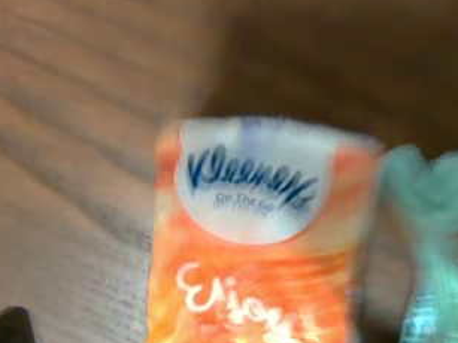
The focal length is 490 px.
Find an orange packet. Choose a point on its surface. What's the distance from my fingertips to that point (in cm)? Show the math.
Where the fingertips would meet: at (247, 338), depth: about 9.5 cm
Orange packet: at (264, 179), depth: about 10.6 cm
Forward = object depth - fingertip depth = 10.6 - 9.5 = 1.1 cm
Right of the fingertips: about 0.4 cm
Down from the fingertips: about -3.1 cm
Total distance = sqrt(forward^2 + right^2 + down^2) = sqrt(1.1^2 + 0.4^2 + (-3.1)^2) = 3.3 cm
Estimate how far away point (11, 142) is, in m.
0.146
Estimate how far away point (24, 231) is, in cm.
14.9
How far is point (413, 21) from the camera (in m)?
0.126
